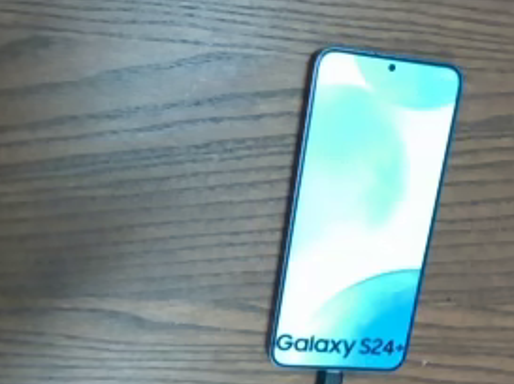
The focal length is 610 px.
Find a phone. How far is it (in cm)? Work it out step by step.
Position in the image: (364, 209)
Edges: (338, 367), (390, 57)
Size in the image = √((390 − 338)² + (367 − 57)²) = 314 px
Actual size ≈ 15.6 cm
Depth = focal length × actual size / size in the image = 610 × 15.6 / 314 = 30.3 cm
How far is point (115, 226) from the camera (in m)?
0.291
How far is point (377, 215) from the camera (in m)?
0.302
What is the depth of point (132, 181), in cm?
28.8
